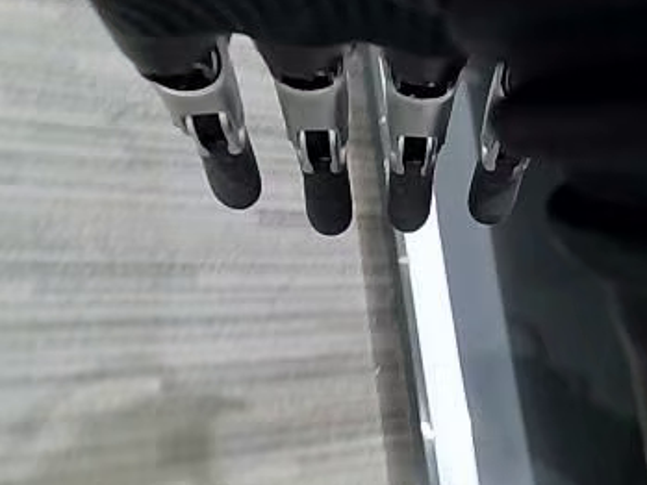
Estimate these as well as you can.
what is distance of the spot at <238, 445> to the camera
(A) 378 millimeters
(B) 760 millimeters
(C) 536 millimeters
C

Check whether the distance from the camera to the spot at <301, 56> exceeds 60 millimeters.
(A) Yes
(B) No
A

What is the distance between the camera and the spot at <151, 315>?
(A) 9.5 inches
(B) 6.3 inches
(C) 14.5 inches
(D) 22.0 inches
D

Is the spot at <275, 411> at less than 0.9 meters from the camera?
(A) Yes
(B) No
A

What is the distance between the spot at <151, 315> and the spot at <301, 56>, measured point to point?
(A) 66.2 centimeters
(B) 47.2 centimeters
B

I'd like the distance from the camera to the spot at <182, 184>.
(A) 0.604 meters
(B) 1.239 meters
A

